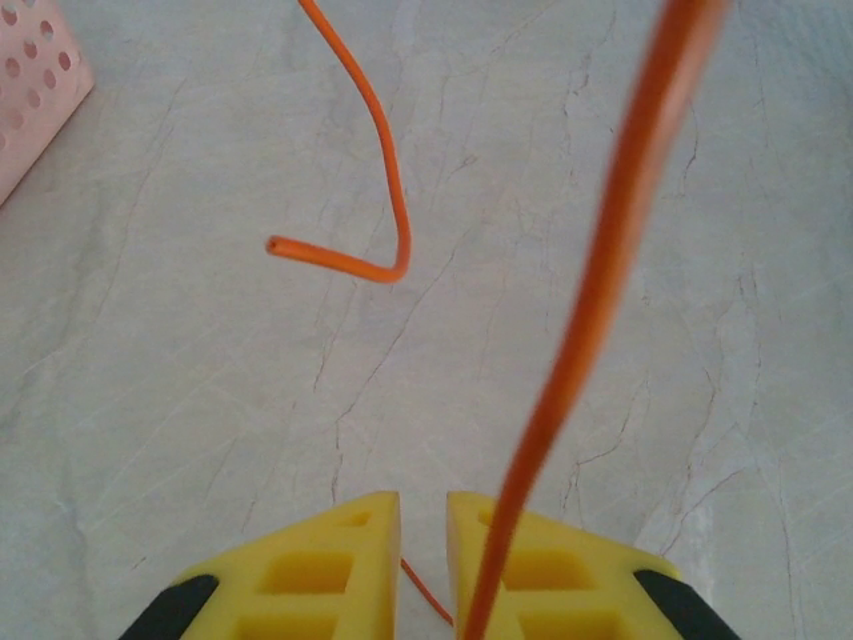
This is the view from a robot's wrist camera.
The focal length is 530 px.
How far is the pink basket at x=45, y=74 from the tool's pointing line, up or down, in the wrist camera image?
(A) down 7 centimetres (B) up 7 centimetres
B
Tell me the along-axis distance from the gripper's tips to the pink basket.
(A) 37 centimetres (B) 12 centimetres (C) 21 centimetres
C
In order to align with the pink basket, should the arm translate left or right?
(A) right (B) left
B
